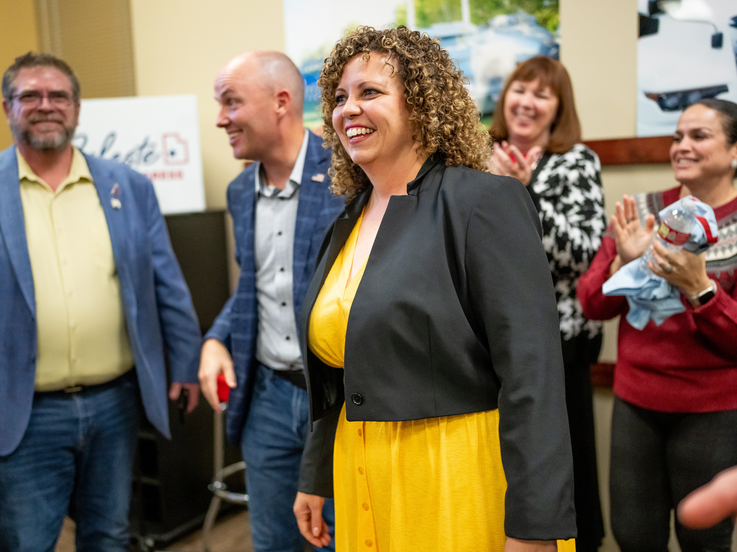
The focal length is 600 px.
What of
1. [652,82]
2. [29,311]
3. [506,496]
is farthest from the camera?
[652,82]

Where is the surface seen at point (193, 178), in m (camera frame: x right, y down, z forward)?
(-0.99, -0.55, 3.39)

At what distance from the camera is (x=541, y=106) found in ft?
7.39

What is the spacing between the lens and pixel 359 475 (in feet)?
4.12

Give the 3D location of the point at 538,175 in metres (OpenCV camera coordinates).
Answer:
(0.61, -0.36, 2.16)

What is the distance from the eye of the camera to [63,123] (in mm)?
2009

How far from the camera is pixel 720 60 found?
2.25 metres

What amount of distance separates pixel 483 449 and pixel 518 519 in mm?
144

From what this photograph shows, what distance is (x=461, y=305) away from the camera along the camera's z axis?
1.12m

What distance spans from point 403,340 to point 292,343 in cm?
82

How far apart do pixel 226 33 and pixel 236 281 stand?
60.3 inches

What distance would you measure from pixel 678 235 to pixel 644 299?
0.74 ft

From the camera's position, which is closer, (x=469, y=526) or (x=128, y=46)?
(x=469, y=526)

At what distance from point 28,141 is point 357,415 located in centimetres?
154

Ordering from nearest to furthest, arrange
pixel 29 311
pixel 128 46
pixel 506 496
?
pixel 506 496, pixel 29 311, pixel 128 46

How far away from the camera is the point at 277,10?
3451 mm

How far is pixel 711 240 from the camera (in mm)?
1568

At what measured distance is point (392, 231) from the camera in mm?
1193

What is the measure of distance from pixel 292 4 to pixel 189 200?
126cm

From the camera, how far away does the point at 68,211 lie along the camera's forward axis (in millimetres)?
1998

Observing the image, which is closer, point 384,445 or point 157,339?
point 384,445

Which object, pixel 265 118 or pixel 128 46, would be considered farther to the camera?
pixel 128 46

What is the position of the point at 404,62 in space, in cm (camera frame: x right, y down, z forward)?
(7, -44, 123)
